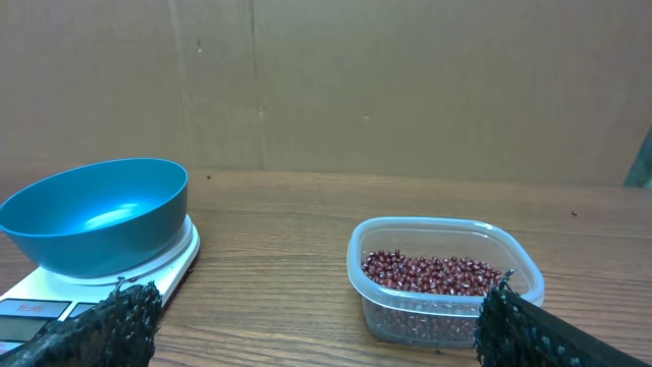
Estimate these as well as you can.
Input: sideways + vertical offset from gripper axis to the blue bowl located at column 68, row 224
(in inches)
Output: left: 11.5 and down: 5.0
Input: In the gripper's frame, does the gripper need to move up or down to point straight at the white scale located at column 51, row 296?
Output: down
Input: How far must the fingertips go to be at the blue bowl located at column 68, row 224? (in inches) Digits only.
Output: 15.8
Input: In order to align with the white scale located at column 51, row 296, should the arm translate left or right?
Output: left
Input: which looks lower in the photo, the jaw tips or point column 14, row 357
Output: point column 14, row 357
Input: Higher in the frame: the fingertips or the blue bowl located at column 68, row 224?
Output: the blue bowl located at column 68, row 224
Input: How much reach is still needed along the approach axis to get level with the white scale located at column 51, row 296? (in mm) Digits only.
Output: 166
